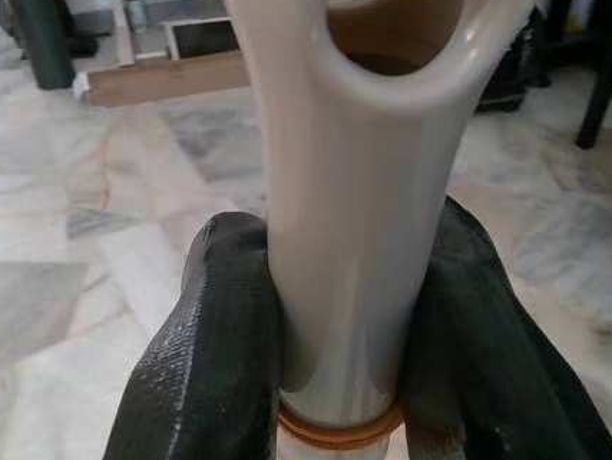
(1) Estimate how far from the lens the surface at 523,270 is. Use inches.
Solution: Around 45.0 in.
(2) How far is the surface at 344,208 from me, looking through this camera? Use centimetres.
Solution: Around 6.3 cm.
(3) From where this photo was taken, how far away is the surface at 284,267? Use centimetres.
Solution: Around 7.2 cm.
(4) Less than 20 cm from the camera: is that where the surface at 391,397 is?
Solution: Yes.
